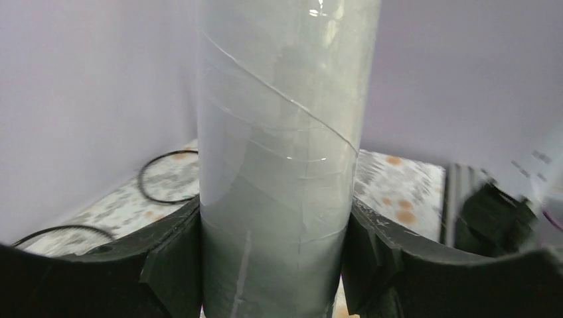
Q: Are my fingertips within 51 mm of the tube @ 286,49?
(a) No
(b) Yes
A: a
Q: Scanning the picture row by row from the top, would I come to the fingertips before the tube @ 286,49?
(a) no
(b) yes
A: a
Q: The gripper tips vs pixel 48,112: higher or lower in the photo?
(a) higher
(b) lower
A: b
